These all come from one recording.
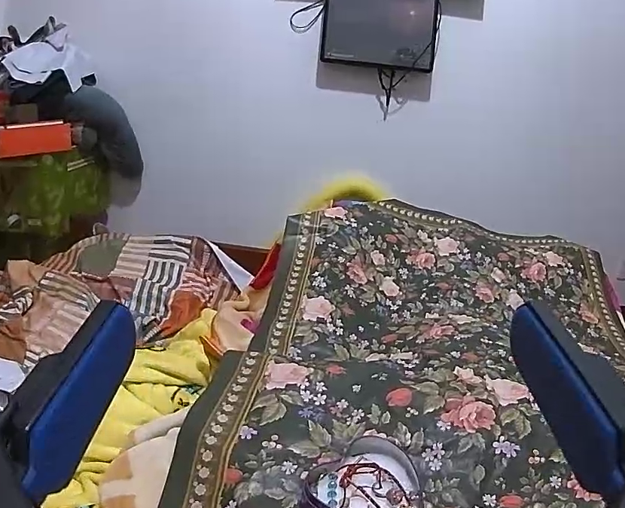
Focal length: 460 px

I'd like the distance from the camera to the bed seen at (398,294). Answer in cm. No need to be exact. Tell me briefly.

Depth: 85 cm.

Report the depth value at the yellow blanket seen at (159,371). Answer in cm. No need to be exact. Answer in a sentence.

That's 57 cm.

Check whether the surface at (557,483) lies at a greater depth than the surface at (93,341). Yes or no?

Yes.

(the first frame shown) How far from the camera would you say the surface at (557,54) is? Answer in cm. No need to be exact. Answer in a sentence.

The surface at (557,54) sits about 142 cm away.

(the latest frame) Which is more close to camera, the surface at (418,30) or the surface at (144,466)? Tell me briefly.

the surface at (144,466)

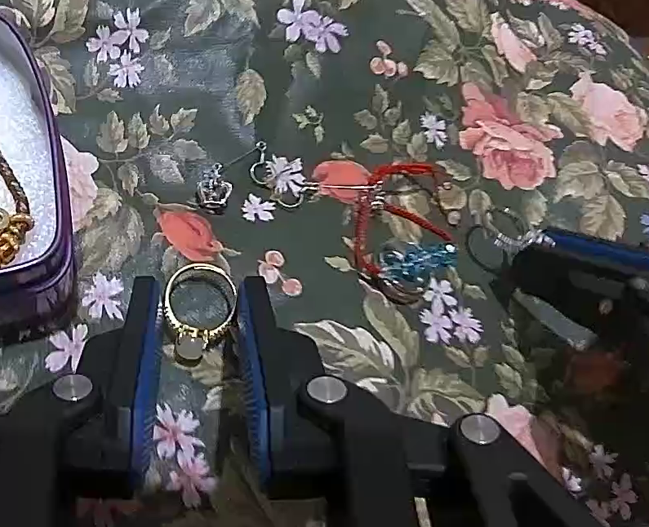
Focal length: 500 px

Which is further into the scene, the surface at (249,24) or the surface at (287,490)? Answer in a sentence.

The surface at (249,24) is further.

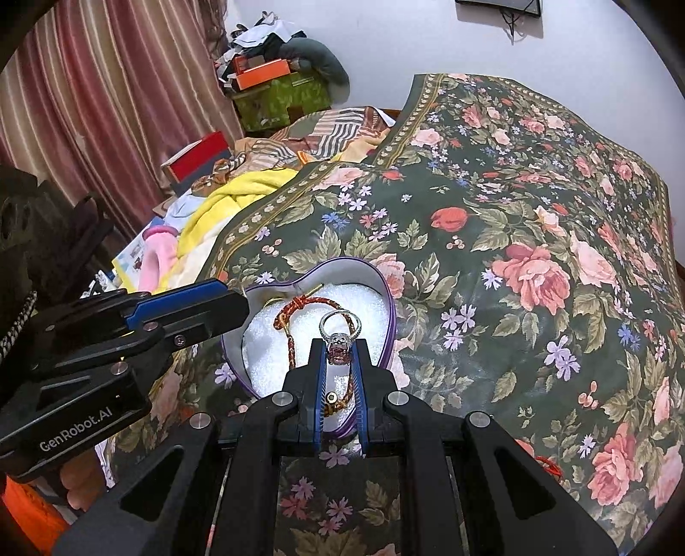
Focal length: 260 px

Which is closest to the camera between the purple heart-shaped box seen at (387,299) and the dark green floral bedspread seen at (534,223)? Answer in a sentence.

The purple heart-shaped box is nearer.

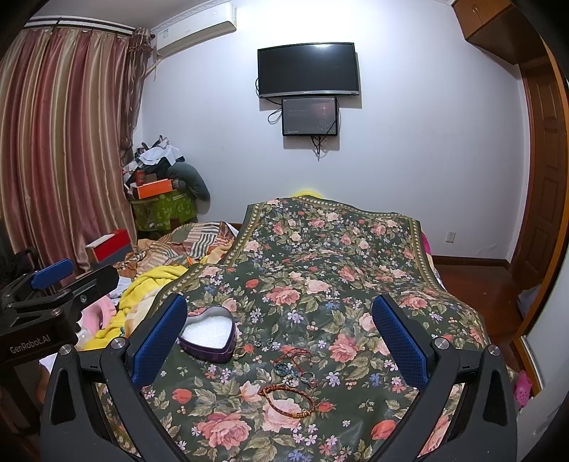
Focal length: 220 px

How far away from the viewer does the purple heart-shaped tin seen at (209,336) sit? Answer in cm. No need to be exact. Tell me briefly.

31 cm or so.

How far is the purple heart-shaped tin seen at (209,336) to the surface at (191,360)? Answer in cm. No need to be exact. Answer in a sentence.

My estimate is 5 cm.

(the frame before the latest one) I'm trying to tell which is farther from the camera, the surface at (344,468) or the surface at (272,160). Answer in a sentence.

The surface at (272,160) is farther.

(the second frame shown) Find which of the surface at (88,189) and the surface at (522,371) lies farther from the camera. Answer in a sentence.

The surface at (522,371) lies farther out.

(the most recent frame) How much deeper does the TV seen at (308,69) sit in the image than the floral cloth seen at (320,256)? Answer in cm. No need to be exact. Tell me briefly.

60 cm.

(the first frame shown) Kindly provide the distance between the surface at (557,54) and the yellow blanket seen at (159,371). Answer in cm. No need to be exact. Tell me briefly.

165 cm or so.

